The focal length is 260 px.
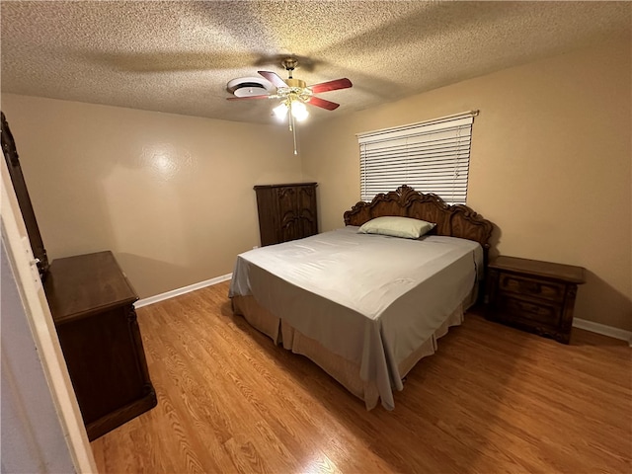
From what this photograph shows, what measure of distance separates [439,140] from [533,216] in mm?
1208

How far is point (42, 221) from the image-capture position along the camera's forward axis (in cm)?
250

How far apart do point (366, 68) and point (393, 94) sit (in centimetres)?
87

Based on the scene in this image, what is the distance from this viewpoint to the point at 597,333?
2.21m

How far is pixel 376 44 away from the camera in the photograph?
1.82m

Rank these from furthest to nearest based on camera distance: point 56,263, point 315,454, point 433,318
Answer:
point 56,263 → point 433,318 → point 315,454

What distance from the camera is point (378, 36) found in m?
1.72

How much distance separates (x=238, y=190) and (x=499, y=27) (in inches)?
129

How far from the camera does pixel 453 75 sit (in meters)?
2.46

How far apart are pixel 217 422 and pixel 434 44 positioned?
2934 millimetres

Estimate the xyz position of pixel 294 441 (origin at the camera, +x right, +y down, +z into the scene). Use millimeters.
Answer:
(-119, 1150, 1445)

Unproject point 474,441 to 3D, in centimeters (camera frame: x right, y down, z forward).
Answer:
(86, 111, 139)

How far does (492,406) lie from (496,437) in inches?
8.4

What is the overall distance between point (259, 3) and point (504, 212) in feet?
8.87

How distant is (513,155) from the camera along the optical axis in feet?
8.03

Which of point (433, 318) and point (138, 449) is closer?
point (138, 449)

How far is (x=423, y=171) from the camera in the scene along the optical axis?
10.3 ft

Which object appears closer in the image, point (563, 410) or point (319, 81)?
point (563, 410)

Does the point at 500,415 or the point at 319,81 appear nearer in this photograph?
the point at 500,415

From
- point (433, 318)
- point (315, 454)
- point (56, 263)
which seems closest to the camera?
point (315, 454)

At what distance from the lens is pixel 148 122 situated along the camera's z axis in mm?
2982

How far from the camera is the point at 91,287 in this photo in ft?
5.78

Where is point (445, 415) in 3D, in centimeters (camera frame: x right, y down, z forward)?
(78, 107, 155)
